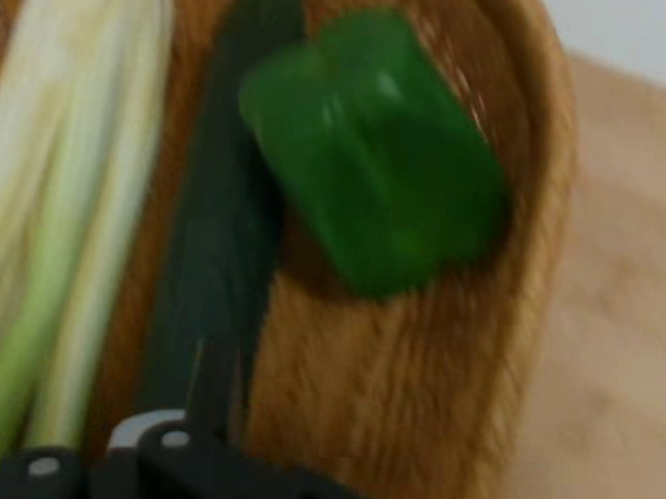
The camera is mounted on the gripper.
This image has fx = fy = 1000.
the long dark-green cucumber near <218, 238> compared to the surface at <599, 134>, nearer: the long dark-green cucumber near <218, 238>
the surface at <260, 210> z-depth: 326 mm
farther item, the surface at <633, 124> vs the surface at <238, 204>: the surface at <633, 124>
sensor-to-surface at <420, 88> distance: 290 mm
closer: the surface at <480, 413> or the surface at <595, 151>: the surface at <480, 413>
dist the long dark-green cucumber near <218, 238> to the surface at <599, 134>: 151 mm
